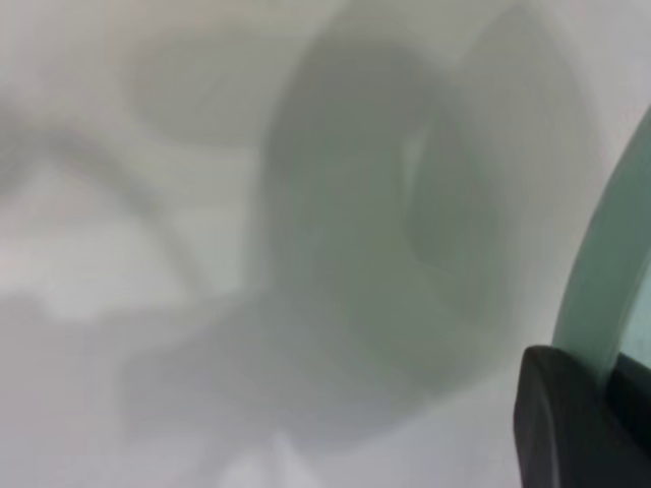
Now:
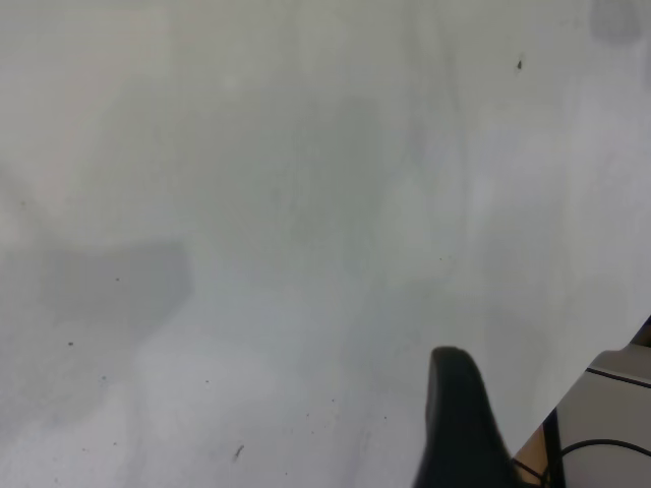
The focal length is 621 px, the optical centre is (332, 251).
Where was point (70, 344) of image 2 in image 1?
out of view
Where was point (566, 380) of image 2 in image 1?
out of view
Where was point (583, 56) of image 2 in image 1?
out of view
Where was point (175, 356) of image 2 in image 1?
out of view
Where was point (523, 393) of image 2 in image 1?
out of view
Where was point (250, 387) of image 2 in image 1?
out of view
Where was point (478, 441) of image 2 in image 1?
on the gripper
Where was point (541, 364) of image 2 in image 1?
out of view
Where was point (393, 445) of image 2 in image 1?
out of view
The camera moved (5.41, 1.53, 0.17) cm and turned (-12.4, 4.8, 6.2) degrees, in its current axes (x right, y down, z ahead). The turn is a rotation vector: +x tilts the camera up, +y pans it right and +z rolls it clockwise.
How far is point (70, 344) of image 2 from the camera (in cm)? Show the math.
Match in image 1: out of view, so can't triangulate
Depth ≈ 19.6 cm
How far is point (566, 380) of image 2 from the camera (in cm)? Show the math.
Match in image 1: out of view, so can't triangulate
Depth ≈ 45.8 cm
